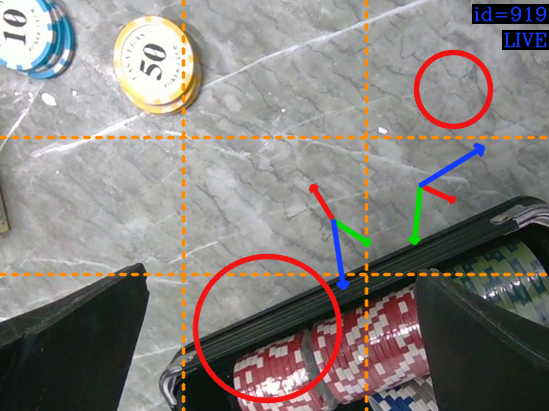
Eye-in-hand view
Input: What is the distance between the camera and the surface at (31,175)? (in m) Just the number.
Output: 0.260
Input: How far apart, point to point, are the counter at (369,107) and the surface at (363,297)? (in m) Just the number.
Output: 0.090
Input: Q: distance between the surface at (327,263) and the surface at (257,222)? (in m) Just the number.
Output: 0.043
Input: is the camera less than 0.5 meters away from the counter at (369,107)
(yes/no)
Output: yes
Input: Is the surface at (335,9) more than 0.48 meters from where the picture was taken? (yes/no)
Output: no
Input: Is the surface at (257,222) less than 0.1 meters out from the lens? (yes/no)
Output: no
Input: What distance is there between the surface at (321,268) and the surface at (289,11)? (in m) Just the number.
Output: 0.127
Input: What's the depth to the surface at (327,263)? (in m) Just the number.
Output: 0.240
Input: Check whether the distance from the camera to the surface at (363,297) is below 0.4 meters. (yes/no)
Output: yes
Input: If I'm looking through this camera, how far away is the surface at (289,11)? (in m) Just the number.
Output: 0.215
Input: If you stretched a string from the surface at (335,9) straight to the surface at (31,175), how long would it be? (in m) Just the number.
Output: 0.183
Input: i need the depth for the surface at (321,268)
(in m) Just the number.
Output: 0.242
